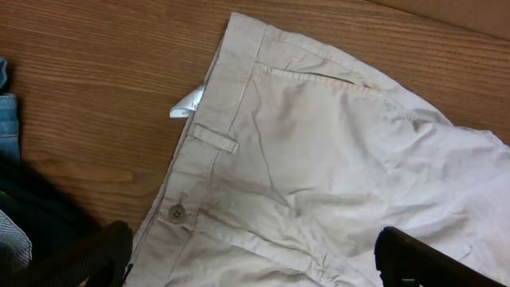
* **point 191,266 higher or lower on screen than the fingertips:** Lower.
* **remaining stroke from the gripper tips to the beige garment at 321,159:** 0.196 m.
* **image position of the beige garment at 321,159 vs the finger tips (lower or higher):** Higher.
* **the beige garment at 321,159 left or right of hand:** Right.
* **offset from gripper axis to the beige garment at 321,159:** Right 0.077 m, then down 0.077 m.
